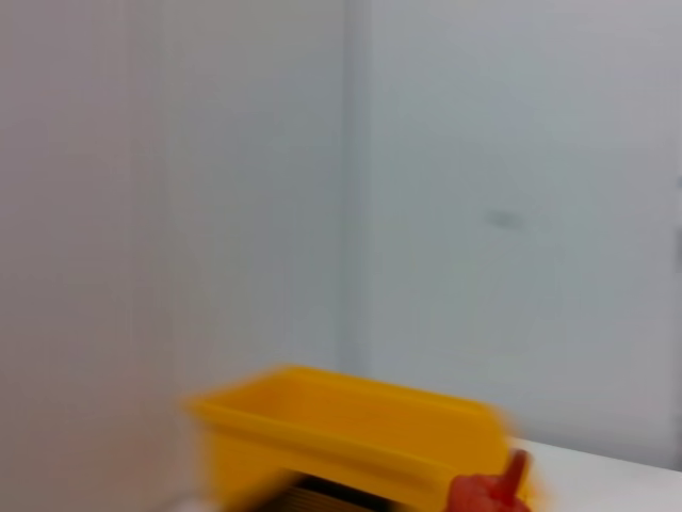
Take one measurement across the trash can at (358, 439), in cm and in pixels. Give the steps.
Physical size ≈ 22.1 cm
Edges: (205, 439), (508, 439)
Size in the image = 508 - 205 = 303 px
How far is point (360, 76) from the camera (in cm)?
83.5
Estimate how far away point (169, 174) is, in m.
0.52
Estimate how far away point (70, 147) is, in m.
0.43
